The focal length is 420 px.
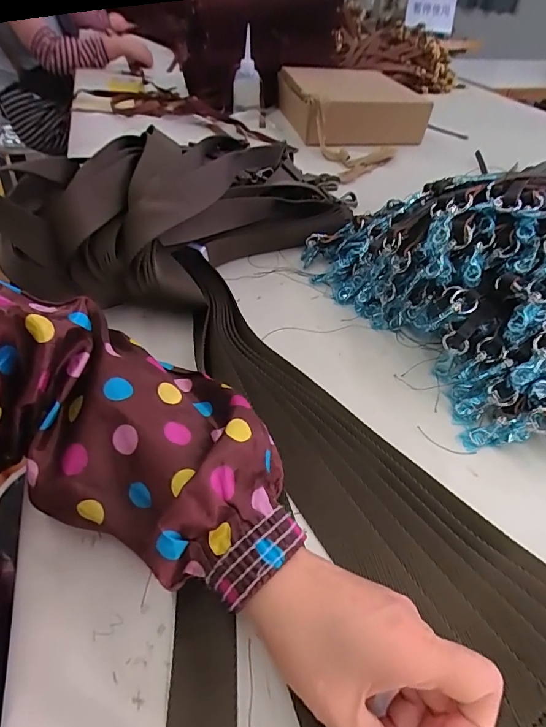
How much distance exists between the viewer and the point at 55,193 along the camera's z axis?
1.477ft

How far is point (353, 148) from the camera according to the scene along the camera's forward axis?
2.691 ft

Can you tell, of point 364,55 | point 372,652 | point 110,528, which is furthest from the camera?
point 364,55

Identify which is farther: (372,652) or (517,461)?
(517,461)

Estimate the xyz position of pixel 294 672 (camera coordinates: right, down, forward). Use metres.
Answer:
(0.010, 0.145, 0.196)

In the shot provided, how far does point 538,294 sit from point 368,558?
0.833ft

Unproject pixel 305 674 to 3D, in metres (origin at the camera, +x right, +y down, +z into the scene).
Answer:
(0.015, 0.145, 0.194)

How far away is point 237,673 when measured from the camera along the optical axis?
9.04 inches

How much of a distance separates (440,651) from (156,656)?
0.151m

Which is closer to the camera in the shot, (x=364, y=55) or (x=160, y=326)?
(x=160, y=326)

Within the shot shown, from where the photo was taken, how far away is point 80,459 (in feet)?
0.780

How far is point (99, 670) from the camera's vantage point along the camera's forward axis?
22.4 centimetres

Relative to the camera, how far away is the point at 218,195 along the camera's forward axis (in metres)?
0.443

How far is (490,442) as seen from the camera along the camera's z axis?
350mm

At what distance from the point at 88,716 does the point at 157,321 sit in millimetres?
326

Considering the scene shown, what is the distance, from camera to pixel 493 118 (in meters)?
0.988

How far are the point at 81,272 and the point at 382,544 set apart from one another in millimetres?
340

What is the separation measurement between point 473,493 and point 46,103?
1683 millimetres

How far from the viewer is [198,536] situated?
0.707 feet

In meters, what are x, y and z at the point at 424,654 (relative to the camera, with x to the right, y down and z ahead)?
(0.067, 0.130, 0.186)

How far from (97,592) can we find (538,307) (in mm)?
388

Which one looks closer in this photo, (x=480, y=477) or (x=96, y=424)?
(x=96, y=424)

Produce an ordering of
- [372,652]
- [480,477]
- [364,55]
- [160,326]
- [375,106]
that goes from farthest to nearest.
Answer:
1. [364,55]
2. [375,106]
3. [160,326]
4. [480,477]
5. [372,652]
